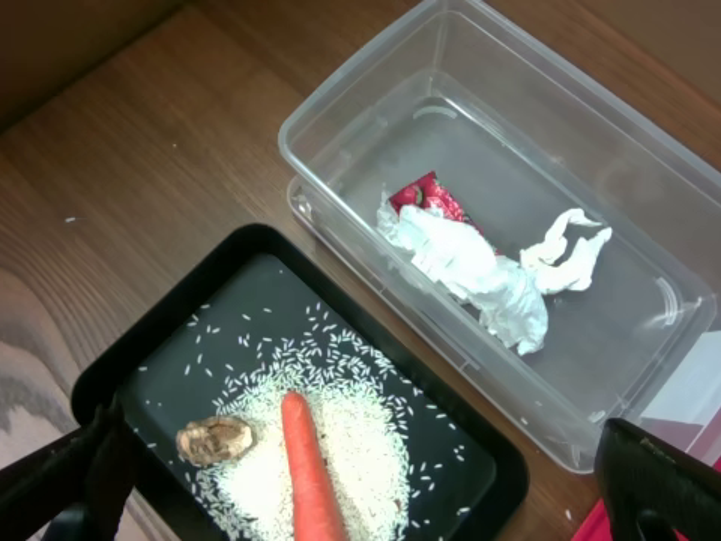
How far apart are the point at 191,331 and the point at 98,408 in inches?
3.21

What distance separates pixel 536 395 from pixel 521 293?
75 millimetres

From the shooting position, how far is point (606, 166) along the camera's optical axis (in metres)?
0.376

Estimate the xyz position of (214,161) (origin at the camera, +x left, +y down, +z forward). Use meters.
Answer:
(0.128, -0.095, 0.427)

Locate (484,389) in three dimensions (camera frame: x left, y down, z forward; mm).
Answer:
(-93, 90, 366)

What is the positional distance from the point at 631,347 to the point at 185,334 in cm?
34.9

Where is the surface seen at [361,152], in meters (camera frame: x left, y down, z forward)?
(-0.001, -0.103, 0.427)

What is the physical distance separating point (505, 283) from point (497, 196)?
11.8 centimetres

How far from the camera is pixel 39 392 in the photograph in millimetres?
368

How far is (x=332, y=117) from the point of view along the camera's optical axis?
0.349m

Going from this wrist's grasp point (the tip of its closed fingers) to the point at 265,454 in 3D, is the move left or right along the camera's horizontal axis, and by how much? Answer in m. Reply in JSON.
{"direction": "left", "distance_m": 0.069}

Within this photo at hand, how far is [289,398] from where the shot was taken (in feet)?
1.152

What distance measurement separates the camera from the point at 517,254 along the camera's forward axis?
40.3 cm

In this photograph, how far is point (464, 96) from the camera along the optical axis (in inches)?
17.26

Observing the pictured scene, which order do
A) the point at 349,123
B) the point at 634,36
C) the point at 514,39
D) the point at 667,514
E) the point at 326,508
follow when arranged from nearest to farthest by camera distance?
the point at 667,514, the point at 326,508, the point at 514,39, the point at 349,123, the point at 634,36

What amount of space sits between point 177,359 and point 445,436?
209 mm

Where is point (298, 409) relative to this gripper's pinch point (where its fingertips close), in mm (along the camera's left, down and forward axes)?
(44, 64, 250)

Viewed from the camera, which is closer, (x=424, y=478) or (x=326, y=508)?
(x=326, y=508)

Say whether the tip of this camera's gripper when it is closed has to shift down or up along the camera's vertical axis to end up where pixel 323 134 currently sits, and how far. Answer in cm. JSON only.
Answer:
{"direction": "up", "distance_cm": 13.4}

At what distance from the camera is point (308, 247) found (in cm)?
40.4

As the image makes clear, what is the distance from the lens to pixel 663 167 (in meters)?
0.333

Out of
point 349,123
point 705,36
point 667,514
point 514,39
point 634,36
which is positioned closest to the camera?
point 667,514

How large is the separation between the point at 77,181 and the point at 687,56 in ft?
1.833

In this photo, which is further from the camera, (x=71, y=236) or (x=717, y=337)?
(x=71, y=236)

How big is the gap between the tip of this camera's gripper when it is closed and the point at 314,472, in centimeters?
25.6

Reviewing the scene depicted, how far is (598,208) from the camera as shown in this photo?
1.353 feet

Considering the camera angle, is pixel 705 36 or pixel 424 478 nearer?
pixel 424 478
